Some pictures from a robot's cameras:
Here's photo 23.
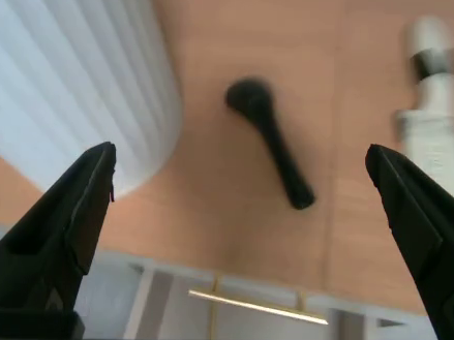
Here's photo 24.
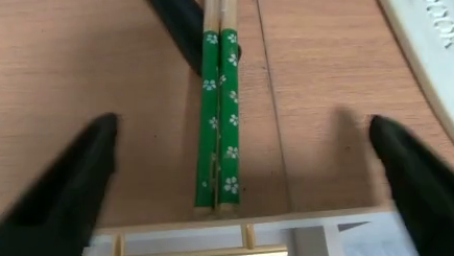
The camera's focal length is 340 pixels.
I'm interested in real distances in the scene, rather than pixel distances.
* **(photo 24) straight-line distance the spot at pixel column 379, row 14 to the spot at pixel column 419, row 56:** 3.3 centimeters
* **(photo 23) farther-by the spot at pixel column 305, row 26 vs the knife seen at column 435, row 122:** 12.2 centimeters
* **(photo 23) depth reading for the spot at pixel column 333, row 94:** 35.6 centimeters
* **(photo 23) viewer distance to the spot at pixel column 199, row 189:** 30.5 centimeters
